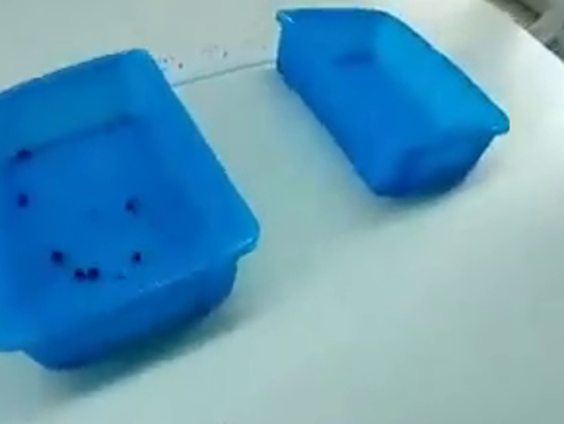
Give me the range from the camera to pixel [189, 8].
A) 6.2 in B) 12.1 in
B) 12.1 in
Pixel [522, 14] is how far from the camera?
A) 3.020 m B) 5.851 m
A) 3.020 m
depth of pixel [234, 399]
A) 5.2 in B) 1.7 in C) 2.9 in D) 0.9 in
A) 5.2 in
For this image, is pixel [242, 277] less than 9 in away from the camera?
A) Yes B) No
A) Yes
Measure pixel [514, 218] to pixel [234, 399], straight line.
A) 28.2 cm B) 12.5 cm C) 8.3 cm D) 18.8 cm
D) 18.8 cm
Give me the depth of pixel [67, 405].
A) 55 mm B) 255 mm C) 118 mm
C) 118 mm
